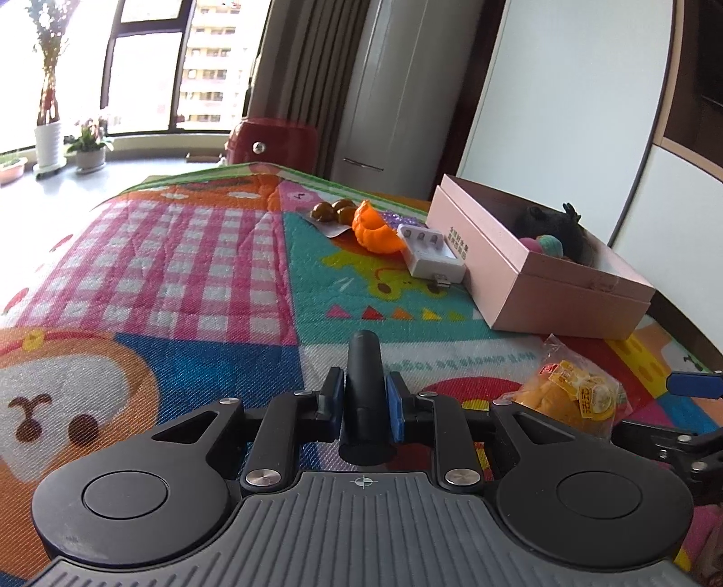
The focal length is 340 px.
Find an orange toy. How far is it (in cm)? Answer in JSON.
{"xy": [373, 233], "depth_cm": 27.9}
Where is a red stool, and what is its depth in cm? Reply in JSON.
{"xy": [284, 143], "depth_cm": 77.1}
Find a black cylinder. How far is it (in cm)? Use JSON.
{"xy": [365, 443], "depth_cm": 10.9}
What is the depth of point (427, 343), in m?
0.21
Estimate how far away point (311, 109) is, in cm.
97.5
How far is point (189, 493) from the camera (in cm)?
5.1
